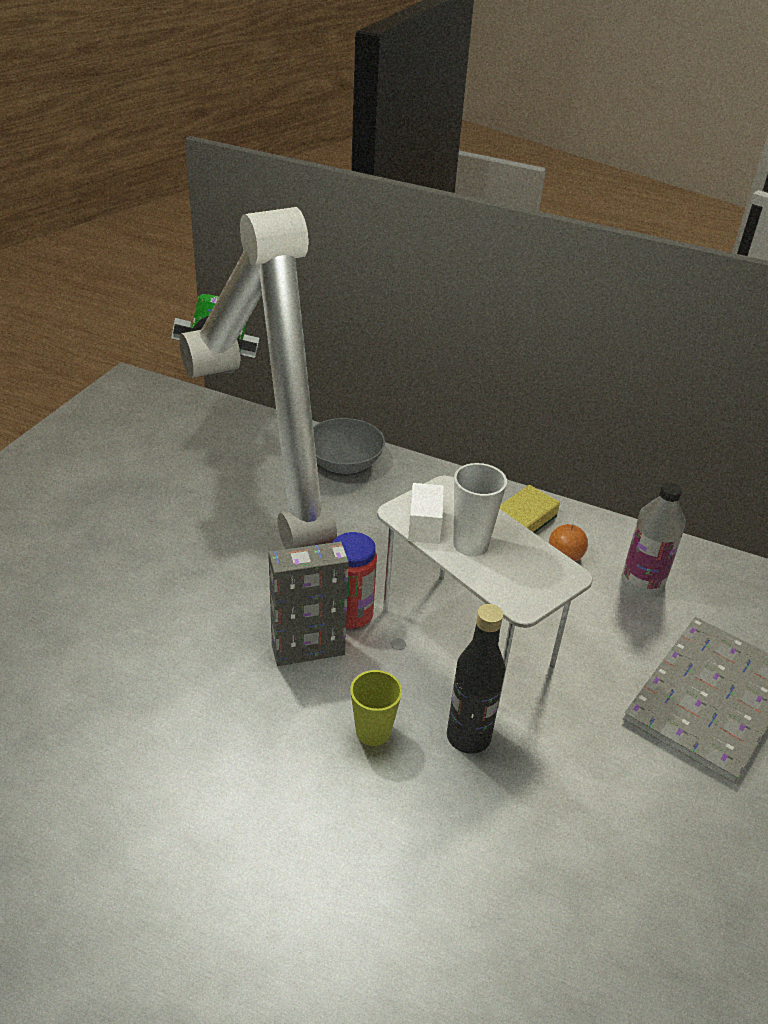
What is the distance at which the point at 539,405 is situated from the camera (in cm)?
193.6

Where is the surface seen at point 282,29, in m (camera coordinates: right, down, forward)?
(-0.470, -2.234, 4.377)

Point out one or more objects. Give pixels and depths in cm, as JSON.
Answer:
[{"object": "book", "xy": [707, 699], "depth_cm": 130.7}, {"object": "bottle", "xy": [477, 685], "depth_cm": 114.8}]

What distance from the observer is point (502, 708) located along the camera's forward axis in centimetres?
129.4

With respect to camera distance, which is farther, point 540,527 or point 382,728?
point 540,527

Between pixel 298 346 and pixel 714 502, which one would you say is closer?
pixel 298 346

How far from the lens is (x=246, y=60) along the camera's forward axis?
4.299m

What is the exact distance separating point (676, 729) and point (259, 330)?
4.265ft

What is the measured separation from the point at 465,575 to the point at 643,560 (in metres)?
0.365

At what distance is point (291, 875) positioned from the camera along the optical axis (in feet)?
3.576

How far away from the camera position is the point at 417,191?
5.839 ft

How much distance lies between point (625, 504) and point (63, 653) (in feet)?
3.880

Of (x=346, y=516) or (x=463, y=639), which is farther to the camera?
(x=346, y=516)

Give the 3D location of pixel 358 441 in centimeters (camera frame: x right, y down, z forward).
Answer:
(-4.7, -12.9, 173.4)

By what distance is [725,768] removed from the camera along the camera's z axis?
4.000 feet

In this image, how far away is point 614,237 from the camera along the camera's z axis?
1.674 meters

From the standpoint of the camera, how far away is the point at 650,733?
127.3 cm

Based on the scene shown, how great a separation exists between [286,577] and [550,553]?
35.3cm
